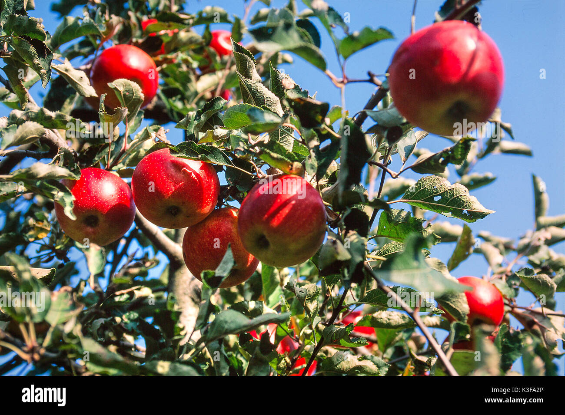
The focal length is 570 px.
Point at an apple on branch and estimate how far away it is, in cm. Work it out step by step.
Position in the image: (447, 78)
Edges: (398, 110), (495, 44)
Size in the image = √((495 - 398)² + (110 - 44)²) = 117 px
Actual size ≈ 7.7 cm
Distance = focal length · actual size / size in the image = 570 · 7.7 / 117 = 37.5 cm
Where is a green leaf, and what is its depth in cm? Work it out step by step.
Position in the image: (444, 199)
Edges: (410, 188), (493, 212)
Size in the image = √((493 - 410)² + (212 - 188)²) = 86 px
Actual size ≈ 7.1 cm
Distance = focal length · actual size / size in the image = 570 · 7.1 / 86 = 47.1 cm
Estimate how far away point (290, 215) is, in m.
0.414
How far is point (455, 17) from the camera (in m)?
0.385
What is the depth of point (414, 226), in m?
0.454
